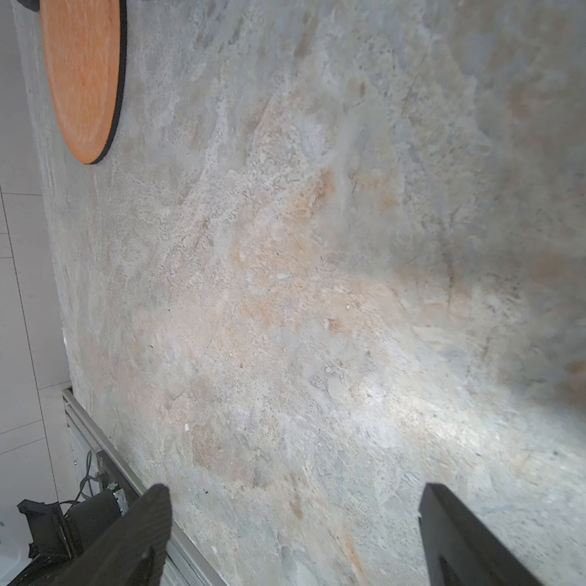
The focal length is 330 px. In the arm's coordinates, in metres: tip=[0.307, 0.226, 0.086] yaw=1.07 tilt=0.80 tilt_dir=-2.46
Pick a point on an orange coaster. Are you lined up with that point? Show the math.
Orange coaster: at (82, 25)
Where the gripper would land if it went straight down: (409, 407)
Error right in the picture: about -0.320 m
Error up in the picture: about 0.248 m
Picture right, in the arm's axes = (cos(yaw), sin(yaw)) = (cos(1.07), sin(1.07)) = (0.480, 0.877)
Picture up, in the arm's axes = (-sin(yaw), cos(yaw)) = (-0.877, 0.480)
Move = error right * picture right + error up * picture up = -0.320 * (0.480, 0.877) + 0.248 * (-0.877, 0.480) = (-0.371, -0.162) m
Goal = tip + move = (0.307, 0.226) + (-0.371, -0.162) = (-0.064, 0.064) m
Length of the move = sqrt((-0.371)^2 + (-0.162)^2) = 0.405 m
Lined up (within 0.02 m)? 0.405 >= 0.02, so no
